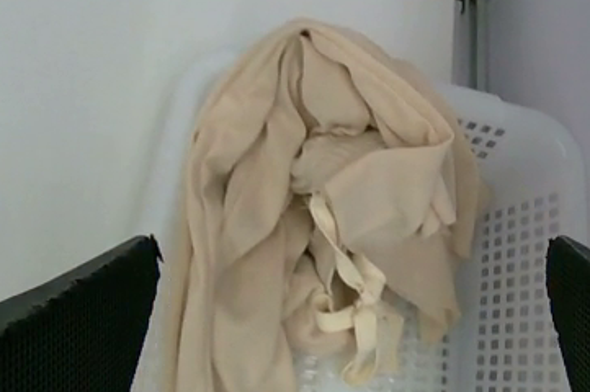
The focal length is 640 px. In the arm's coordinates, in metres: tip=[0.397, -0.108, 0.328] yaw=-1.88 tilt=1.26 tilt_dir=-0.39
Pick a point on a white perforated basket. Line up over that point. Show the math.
White perforated basket: pixel (528, 307)
Going straight down, the gripper lands at: (245, 349)
Gap right in the picture ≈ 0.181 m
Gap up in the picture ≈ 0.032 m
Picture right, in the arm's axes = (cos(yaw), sin(yaw)) = (cos(-1.88), sin(-1.88)) = (-0.304, -0.953)
Picture up, in the arm's axes = (-sin(yaw), cos(yaw)) = (0.953, -0.304)
Move = gap right × picture right + gap up × picture up = 0.181 × (-0.304, -0.953) + 0.032 × (0.953, -0.304) = (-0.025, -0.182) m
Target = tip + move = (0.397, -0.108) + (-0.025, -0.182) = (0.372, -0.290) m
Distance to move = √((-0.025)² + (-0.182)²) = 0.184 m
Lined up to begin with (within 0.02 m)? 0.184 ≥ 0.02, so no
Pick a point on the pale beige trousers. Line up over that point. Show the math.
Pale beige trousers: pixel (317, 258)
Going straight down, the gripper lands at: (245, 349)
Gap right in the picture ≈ 0.042 m
Gap up in the picture ≈ 0.057 m
Picture right, in the arm's axes = (cos(yaw), sin(yaw)) = (cos(-1.88), sin(-1.88)) = (-0.304, -0.953)
Picture up, in the arm's axes = (-sin(yaw), cos(yaw)) = (0.953, -0.304)
Move = gap right × picture right + gap up × picture up = 0.042 × (-0.304, -0.953) + 0.057 × (0.953, -0.304) = (0.042, -0.057) m
Target = tip + move = (0.397, -0.108) + (0.042, -0.057) = (0.439, -0.165) m
Distance to move = √(0.042² + (-0.057)²) = 0.071 m
Lined up to begin with (within 0.02 m)? 0.071 ≥ 0.02, so no
